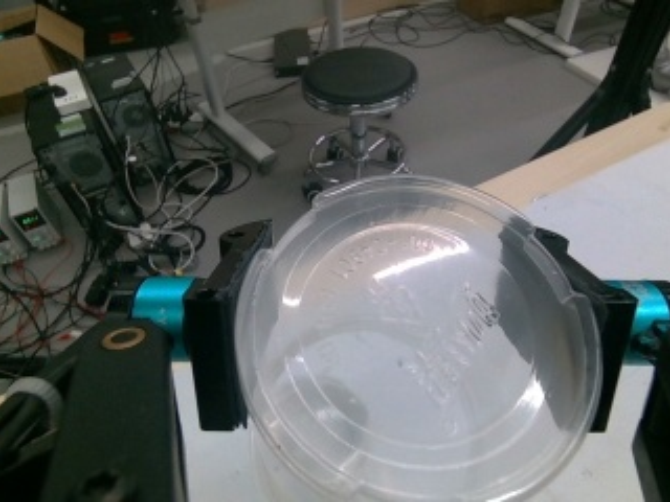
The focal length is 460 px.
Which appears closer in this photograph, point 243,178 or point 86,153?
point 86,153

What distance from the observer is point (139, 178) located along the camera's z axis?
1555mm

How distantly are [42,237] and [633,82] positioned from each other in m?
1.82

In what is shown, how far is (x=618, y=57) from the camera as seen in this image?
1.28m

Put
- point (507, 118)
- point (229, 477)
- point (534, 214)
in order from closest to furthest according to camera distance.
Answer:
point (229, 477) < point (534, 214) < point (507, 118)

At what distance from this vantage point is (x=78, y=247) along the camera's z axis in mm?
1449

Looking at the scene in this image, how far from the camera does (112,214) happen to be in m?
1.40

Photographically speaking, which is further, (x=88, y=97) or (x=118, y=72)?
(x=118, y=72)

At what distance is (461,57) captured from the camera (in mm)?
2155

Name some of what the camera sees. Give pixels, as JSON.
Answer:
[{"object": "clear cup", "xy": [417, 346]}]

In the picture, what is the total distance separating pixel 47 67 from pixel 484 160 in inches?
71.11

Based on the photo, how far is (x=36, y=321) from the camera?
127.0 centimetres

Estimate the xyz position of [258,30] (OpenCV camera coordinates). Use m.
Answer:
(-0.289, -0.837, 1.723)

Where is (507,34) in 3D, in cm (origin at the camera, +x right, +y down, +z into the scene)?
(88.5, -111.1, 228.9)

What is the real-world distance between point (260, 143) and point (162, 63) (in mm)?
957

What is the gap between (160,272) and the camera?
1.36 metres

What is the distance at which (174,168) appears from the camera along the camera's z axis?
162.7 centimetres

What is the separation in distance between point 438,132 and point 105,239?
48.25 inches
